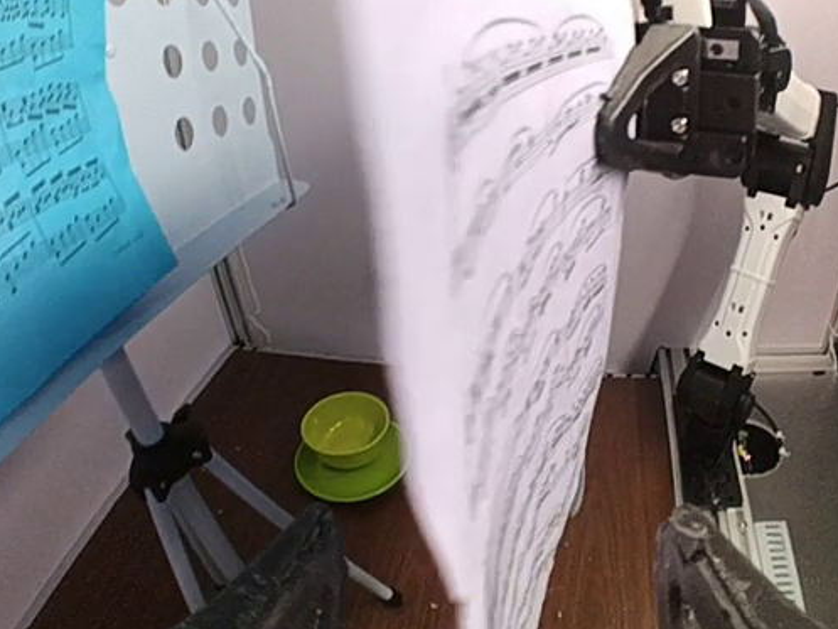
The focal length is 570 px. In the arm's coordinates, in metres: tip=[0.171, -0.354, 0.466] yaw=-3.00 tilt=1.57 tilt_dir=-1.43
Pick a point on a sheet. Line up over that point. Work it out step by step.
Sheet: pixel (54, 241)
Going straight down, the gripper lands: below the picture
Error right in the picture ≈ -0.173 m
Error up in the picture ≈ 0.096 m
Picture right, in the arm's axes = (cos(yaw), sin(yaw)) = (cos(-3.00), sin(-3.00)) = (-0.990, -0.141)
Picture up, in the arm's axes = (-sin(yaw), cos(yaw)) = (0.141, -0.990)
Move = error right · picture right + error up · picture up = -0.173 · (-0.990, -0.141) + 0.096 · (0.141, -0.990) = (0.185, -0.071) m
Goal = tip + move = (0.171, -0.354) + (0.185, -0.071) = (0.356, -0.425) m
Distance to move = √(0.185² + (-0.071)²) = 0.198 m
Lined up before the move (within 0.02 m)? 0.198 ≥ 0.02, so no
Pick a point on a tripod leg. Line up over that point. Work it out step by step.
Tripod leg: pixel (164, 521)
Going straight down, the gripper lands: below the picture
Error right in the picture ≈ -0.220 m
Error up in the picture ≈ 0.121 m
Picture right, in the arm's axes = (cos(yaw), sin(yaw)) = (cos(-3.00), sin(-3.00)) = (-0.990, -0.141)
Picture up, in the arm's axes = (-sin(yaw), cos(yaw)) = (0.141, -0.990)
Move = error right · picture right + error up · picture up = -0.220 · (-0.990, -0.141) + 0.121 · (0.141, -0.990) = (0.235, -0.089) m
Goal = tip + move = (0.171, -0.354) + (0.235, -0.089) = (0.406, -0.443) m
Distance to move = √(0.235² + (-0.089)²) = 0.251 m
Lined up before the move (within 0.02 m)? 0.251 ≥ 0.02, so no
